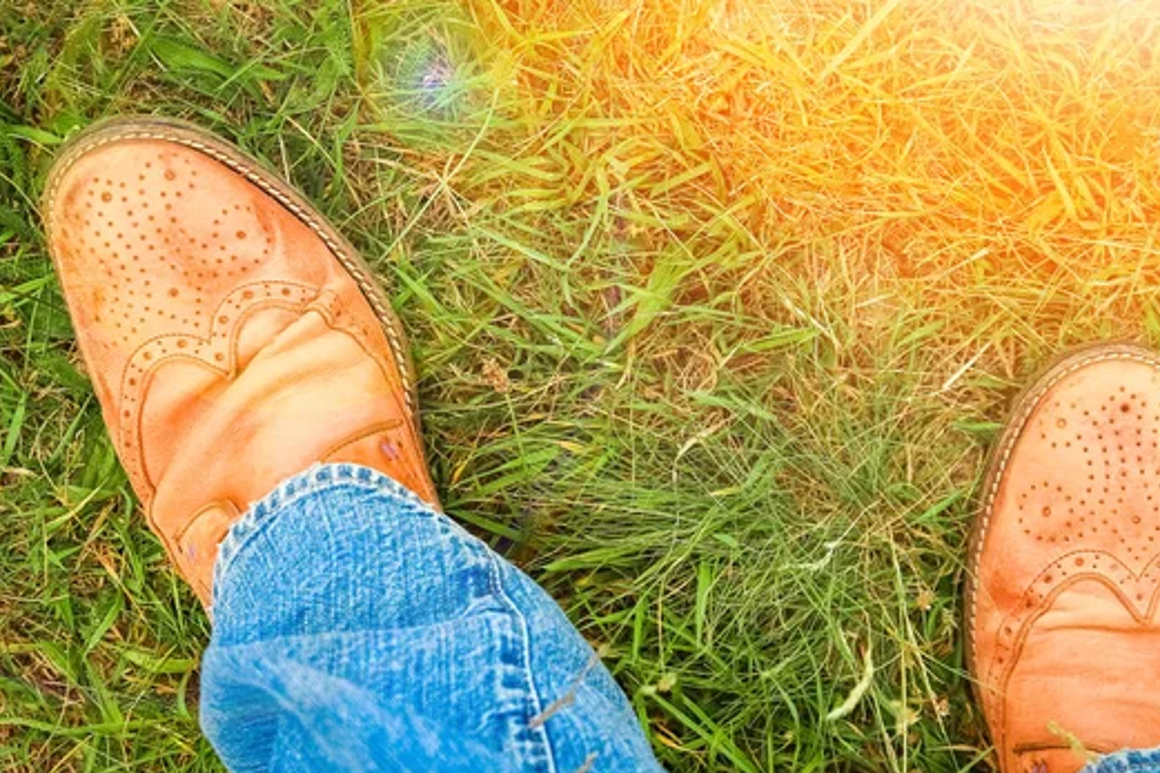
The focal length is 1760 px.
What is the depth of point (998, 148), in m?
0.615
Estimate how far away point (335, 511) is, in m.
0.569
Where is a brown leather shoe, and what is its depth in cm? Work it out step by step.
Location: (1118, 586)
Edges: (1087, 350), (1141, 747)
Size in pixels = sqrt((1141 - 1087)^2 + (747 - 350)^2) = 401 px
Physical size ≈ 14.0 cm
Depth = focal length * physical size / size in pixels = 1760 * 14.0 / 401 = 61.4 cm
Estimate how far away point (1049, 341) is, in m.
0.623
